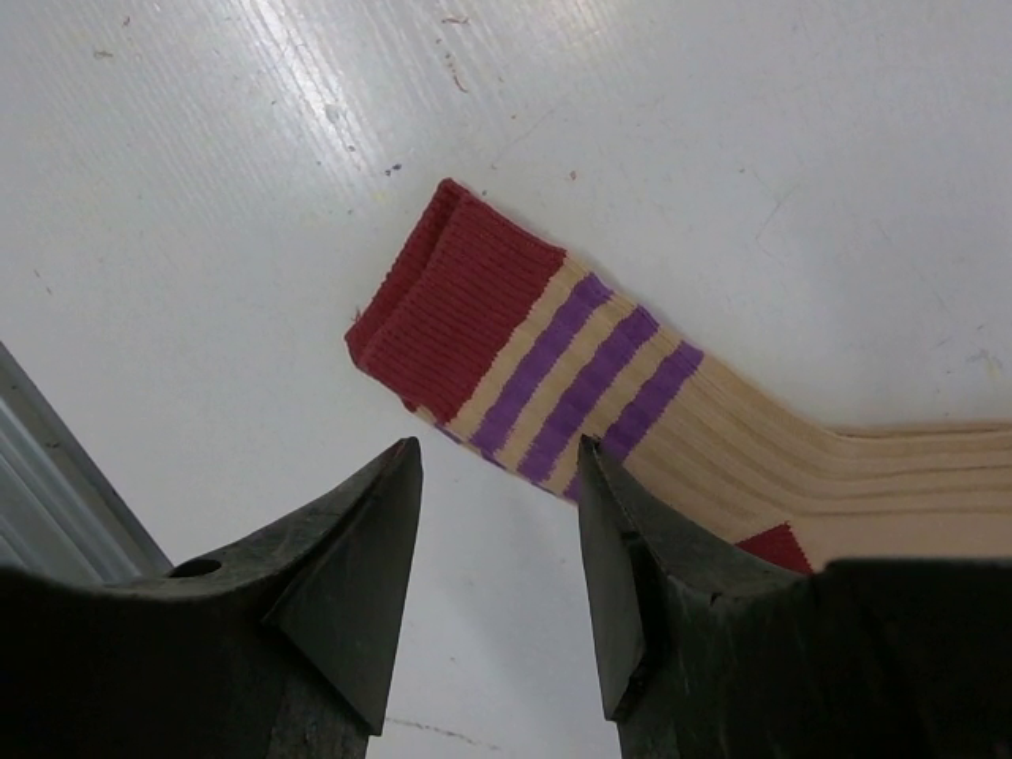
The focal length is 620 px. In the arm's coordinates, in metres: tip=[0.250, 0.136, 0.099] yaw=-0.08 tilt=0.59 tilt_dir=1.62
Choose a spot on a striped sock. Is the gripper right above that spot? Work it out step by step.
Striped sock: pixel (494, 332)
Going straight down, the gripper lands at: (525, 364)
Offset right in the picture: about -0.010 m
Offset up in the picture: about 0.012 m
Picture right, in the arm's axes = (cos(yaw), sin(yaw)) = (cos(-0.08), sin(-0.08)) = (0.997, -0.080)
Picture up, in the arm's axes = (-sin(yaw), cos(yaw)) = (0.080, 0.997)
Move = offset right * picture right + offset up * picture up = -0.010 * (0.997, -0.080) + 0.012 * (0.080, 0.997) = (-0.009, 0.013) m
New position = tip + move = (0.250, 0.136) + (-0.009, 0.013) = (0.241, 0.149) m
Distance to move = sqrt((-0.009)^2 + 0.013^2) = 0.016 m
Lined up (within 0.02 m)? 0.016 < 0.02, so yes
